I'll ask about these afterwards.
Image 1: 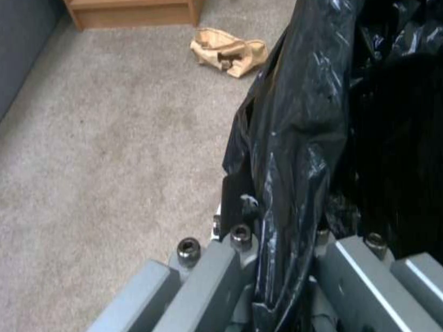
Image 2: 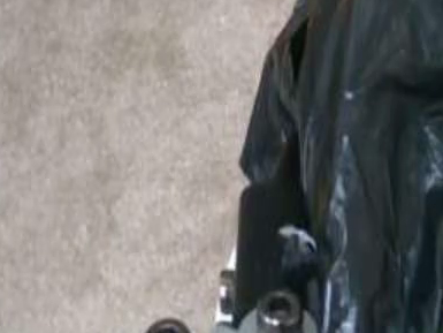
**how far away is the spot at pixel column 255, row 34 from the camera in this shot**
58.2 cm

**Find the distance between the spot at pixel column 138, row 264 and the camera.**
48.1 cm

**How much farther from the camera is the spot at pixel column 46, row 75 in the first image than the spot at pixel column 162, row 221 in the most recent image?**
22.8 cm

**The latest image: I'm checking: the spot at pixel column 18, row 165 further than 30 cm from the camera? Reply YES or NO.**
YES

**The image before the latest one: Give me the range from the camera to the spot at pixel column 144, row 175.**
52.8 cm

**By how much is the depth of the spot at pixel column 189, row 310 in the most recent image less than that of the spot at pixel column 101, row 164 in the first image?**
10.1 cm

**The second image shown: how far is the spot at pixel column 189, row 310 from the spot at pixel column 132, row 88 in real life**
19.8 cm

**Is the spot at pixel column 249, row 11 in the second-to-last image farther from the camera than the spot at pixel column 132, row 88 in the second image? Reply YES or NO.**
YES

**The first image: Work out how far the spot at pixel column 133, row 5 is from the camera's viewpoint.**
74.4 cm

